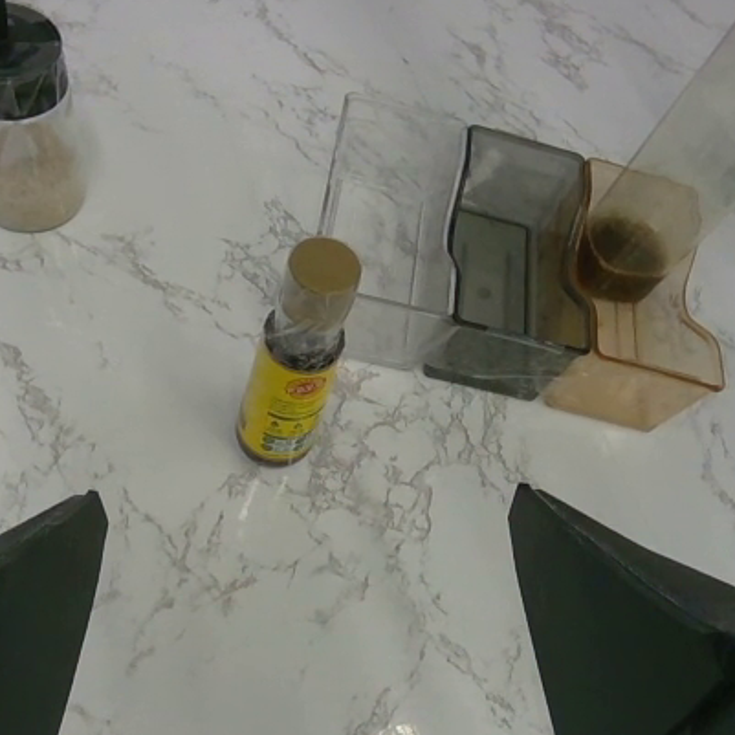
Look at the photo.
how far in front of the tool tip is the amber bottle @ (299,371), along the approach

13.3 cm more.

